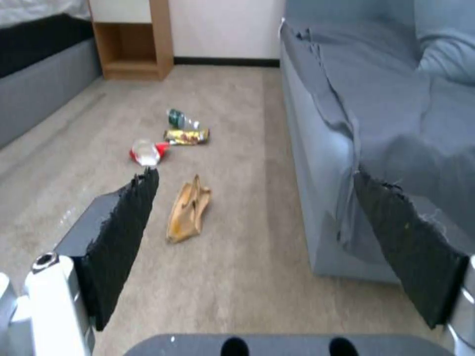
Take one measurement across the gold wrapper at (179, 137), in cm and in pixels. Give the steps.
Physical span ≈ 20.1 cm
Opposite edges: (164, 137), (208, 137)
Span in pixels = 208 - 164 = 44 px
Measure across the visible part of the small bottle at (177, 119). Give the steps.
Physical span ≈ 14.8 cm
Opposite edges: (167, 114), (196, 129)
Span in pixels = √((196 - 167)² + (129 - 114)²) = 33 px
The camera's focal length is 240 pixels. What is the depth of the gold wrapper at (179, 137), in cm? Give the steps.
Depth = focal length × physical span / span in pixels = 240 × 20.1 / 44 = 109.6 cm
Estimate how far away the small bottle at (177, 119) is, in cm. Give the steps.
Depth = focal length × physical span / span in pixels = 240 × 14.8 / 33 = 107.6 cm
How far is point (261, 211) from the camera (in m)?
0.80
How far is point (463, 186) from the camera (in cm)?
40.9
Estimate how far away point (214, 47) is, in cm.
182.2
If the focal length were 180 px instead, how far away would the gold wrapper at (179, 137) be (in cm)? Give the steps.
Depth = focal length × physical span / span in pixels = 180 × 20.1 / 44 = 82.2 cm
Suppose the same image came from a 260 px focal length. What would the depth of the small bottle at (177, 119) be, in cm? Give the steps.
Depth = focal length × physical span / span in pixels = 260 × 14.8 / 33 = 116.6 cm
